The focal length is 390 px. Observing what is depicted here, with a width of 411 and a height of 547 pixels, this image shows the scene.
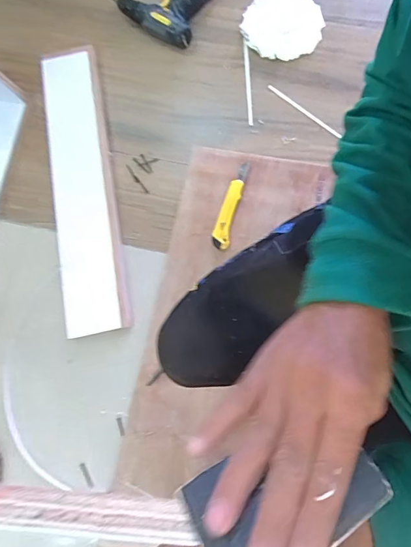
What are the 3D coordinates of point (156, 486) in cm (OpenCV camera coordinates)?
(-7.1, 38.1, 74.6)

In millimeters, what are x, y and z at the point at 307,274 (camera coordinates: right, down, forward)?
(81, 0, 285)

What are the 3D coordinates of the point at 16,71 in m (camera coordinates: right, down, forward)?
(-0.403, -0.461, 0.977)

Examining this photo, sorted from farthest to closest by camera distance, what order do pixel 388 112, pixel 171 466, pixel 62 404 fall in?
1. pixel 62 404
2. pixel 171 466
3. pixel 388 112

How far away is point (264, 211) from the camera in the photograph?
0.774 meters

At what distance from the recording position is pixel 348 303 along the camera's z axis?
0.251 metres

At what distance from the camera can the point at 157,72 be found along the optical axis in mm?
901

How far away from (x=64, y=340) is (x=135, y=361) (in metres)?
0.141

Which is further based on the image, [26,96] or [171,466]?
[26,96]

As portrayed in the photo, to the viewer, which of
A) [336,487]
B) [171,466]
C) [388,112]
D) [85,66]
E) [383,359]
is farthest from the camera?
[85,66]

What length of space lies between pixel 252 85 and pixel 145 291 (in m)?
0.499

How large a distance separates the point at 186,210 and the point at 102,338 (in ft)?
0.999

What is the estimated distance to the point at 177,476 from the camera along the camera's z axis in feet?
2.428

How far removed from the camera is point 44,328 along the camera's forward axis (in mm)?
841

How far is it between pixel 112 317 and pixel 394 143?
0.669 metres

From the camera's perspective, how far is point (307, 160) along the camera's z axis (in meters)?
0.780

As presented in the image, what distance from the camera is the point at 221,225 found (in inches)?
30.73

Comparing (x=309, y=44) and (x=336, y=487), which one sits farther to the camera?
(x=309, y=44)

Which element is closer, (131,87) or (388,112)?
(388,112)

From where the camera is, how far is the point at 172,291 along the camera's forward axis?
2.589 feet

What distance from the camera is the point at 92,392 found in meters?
0.832

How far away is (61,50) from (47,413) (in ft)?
2.586

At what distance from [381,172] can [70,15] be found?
3.160ft
